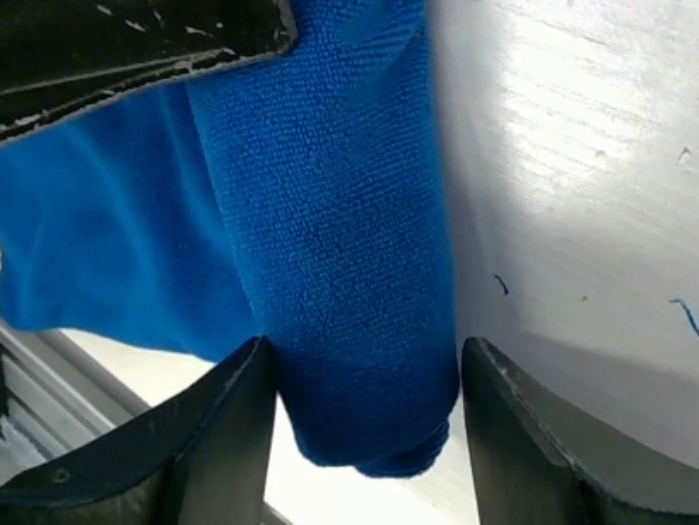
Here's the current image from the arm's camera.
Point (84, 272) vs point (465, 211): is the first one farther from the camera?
Yes.

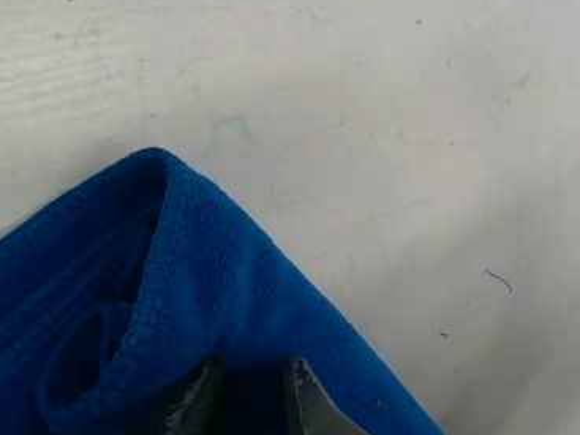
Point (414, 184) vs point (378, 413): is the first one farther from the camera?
Yes.

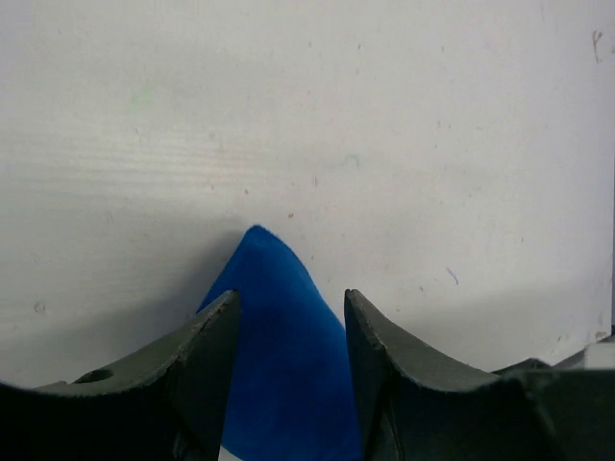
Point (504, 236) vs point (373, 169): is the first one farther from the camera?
Yes.

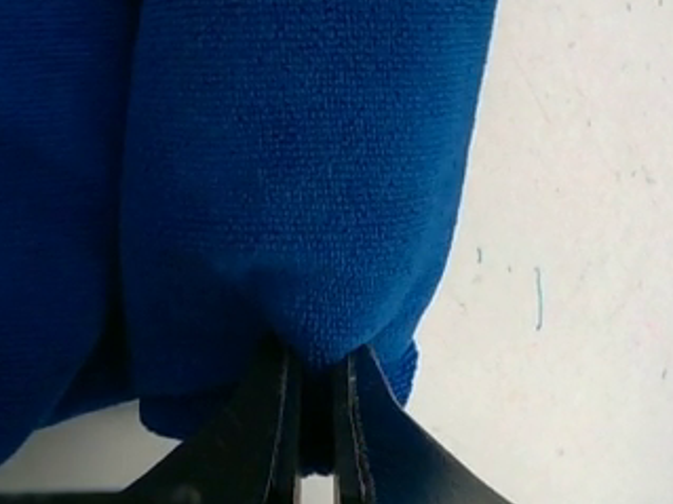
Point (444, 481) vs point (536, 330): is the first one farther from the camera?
No.

